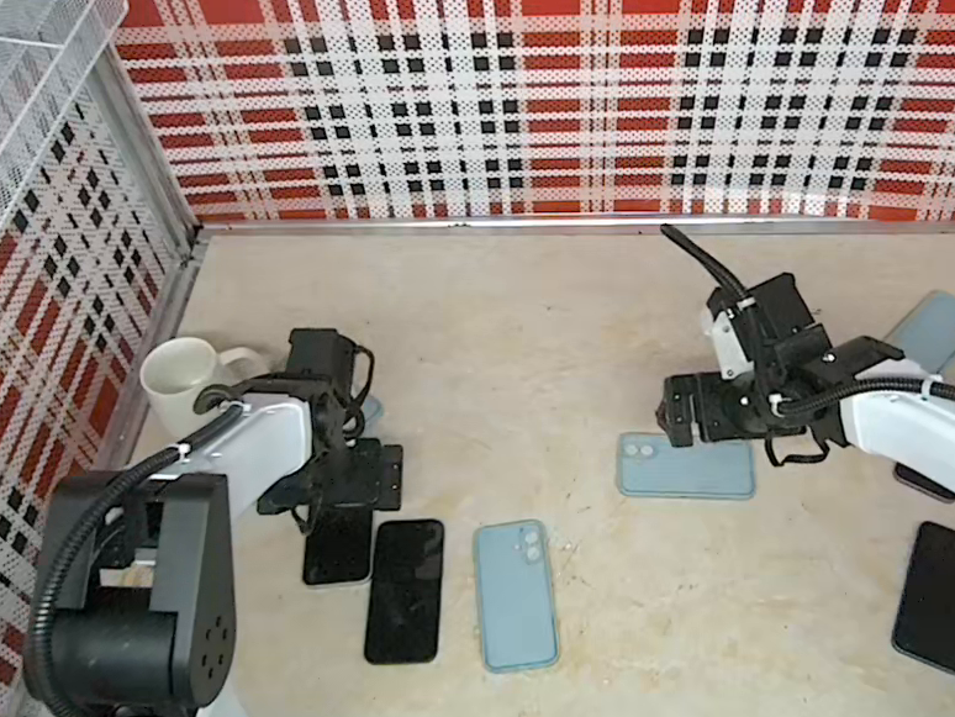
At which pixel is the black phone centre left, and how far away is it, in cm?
(409, 554), 92.9 cm
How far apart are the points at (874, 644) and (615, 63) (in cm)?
70.6
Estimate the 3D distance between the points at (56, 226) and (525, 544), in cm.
61.7
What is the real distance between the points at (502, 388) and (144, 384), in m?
0.390
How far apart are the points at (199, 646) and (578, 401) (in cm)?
62.5
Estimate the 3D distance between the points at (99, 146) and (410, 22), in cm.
40.5
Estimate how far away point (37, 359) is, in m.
0.955
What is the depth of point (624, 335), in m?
1.126
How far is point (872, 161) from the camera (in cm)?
122.0
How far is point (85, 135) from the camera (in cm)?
105.1
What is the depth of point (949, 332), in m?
1.121
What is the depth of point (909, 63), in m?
1.093
